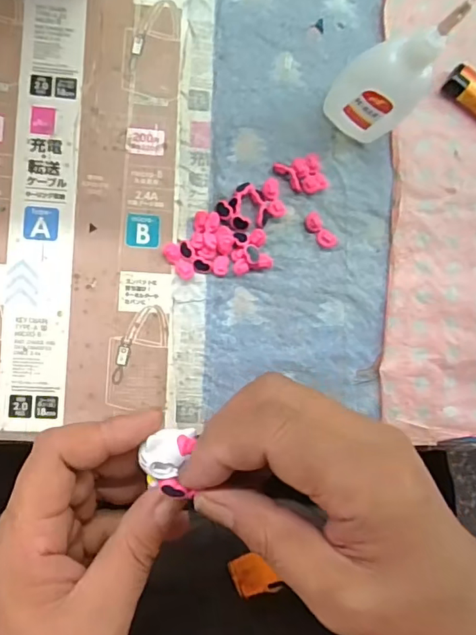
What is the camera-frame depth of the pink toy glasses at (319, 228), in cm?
31.2
